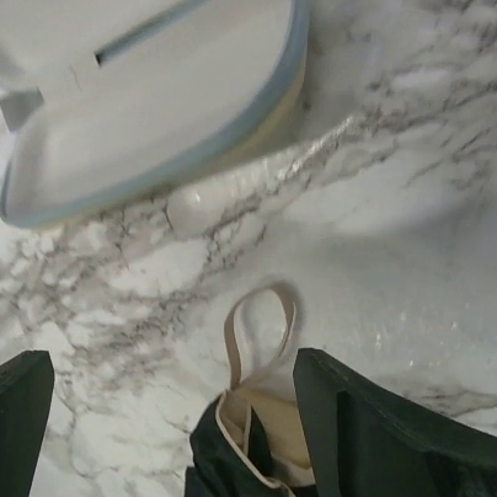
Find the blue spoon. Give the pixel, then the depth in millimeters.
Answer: Not in view.
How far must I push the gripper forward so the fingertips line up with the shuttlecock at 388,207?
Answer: Not in this picture.
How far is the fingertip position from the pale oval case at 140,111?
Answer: 145 mm.
